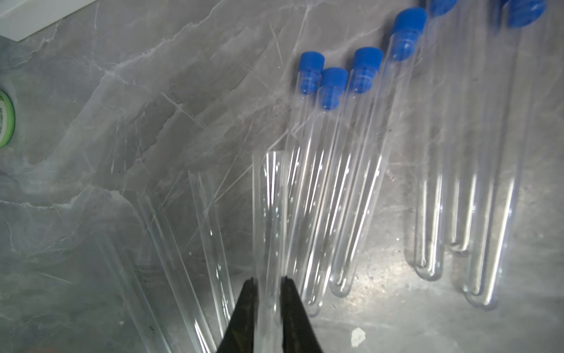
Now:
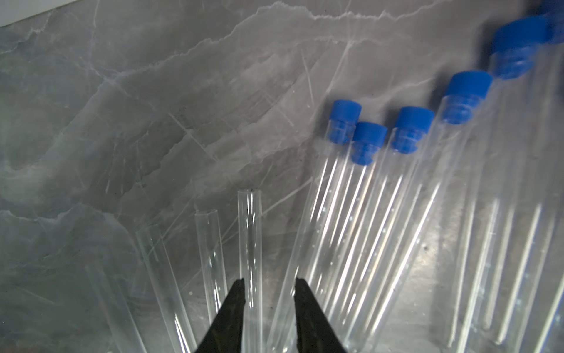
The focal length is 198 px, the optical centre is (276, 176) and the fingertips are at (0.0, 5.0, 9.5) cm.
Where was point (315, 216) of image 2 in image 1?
[293, 164]
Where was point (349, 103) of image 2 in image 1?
[313, 54]
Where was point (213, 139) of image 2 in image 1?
[200, 109]
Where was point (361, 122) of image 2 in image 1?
[325, 70]
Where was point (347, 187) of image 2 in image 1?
[319, 133]
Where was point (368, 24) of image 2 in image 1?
out of view
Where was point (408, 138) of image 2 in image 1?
[363, 76]
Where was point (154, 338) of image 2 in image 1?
[161, 301]
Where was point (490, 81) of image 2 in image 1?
[426, 16]
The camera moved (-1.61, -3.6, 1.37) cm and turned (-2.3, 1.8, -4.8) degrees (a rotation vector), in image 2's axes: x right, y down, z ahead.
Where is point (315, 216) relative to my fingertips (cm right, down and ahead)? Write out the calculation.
Match in image 1: (293, 164)
Lens distortion: small
With the camera's turn undone = (293, 164) rotated by (2.3, -1.8, 4.8) degrees = (288, 157)
Parallax in y = 157 − 216 = -59 px
Pixels from centre = 157 − 176 = -19 px
Depth = (focal length × move down − pixels from centre × move ahead) / parallax = (198 × (-3.6) − (-19) × 1.37) / (-59) = (-712.8 − (-26.03)) / (-59) = -686.77 / (-59) = 11.6 cm
Right of the camera = (x − centre x) × depth / focal length = (315 − 276) × 11.6 / 198 = 2.3 cm
Down from the camera = (y − centre y) × depth / focal length = (216 − 176) × 11.6 / 198 = 2.3 cm
From the fingertips = (right, down, depth) − fingertips = (2.3, 2.3, 11.6) − (0.0, 5.0, 9.5) = (2.3, -2.7, 2.1) cm
Between the fingers? no
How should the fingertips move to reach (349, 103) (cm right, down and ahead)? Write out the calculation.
Match in image 1: (313, 54)
Lens distortion: small
With the camera's turn undone = (313, 54) rotated by (2.3, -1.8, 4.8) degrees = (318, 47)
Parallax in y = 47 − 103 = -56 px
Pixels from centre = 47 − 176 = -129 px
Depth = (focal length × move down − pixels from centre × move ahead) / parallax = (198 × (-3.6) − (-129) × 1.37) / (-56) = (-712.8 − (-176.73)) / (-56) = -536.07 / (-56) = 9.6 cm
Right of the camera ≈ 3.6 cm
Down from the camera ≈ -3.3 cm
From the fingertips = (right, down, depth) − fingertips = (3.6, -3.3, 9.6) − (0.0, 5.0, 9.5) = (3.6, -8.3, 0.1) cm
Between the fingers? no
